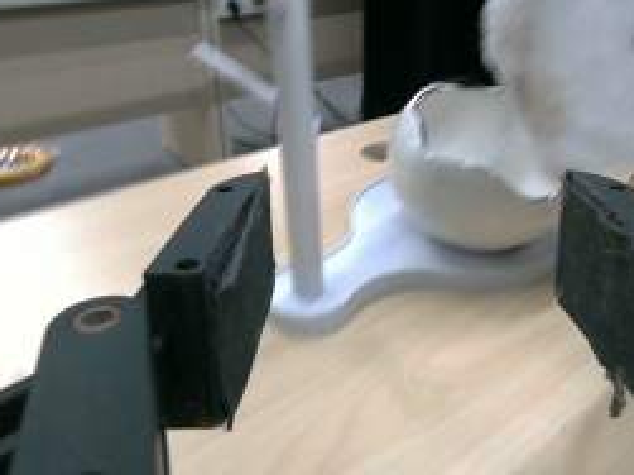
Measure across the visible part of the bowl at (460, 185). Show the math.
True size: about 11.9 cm
Edge pixels: (422, 90), (511, 248)
Size in pixels = sqrt((511 - 422)^2 + (248 - 90)^2) = 181 px
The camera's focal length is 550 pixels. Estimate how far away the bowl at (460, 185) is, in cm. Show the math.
Depth = focal length * true size / size in pixels = 550 * 11.9 / 181 = 36.2 cm
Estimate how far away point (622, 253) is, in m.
0.079
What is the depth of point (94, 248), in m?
0.406
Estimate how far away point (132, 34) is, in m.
1.440
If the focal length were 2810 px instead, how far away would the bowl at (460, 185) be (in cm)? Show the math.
Depth = focal length * true size / size in pixels = 2810 * 11.9 / 181 = 184.7 cm
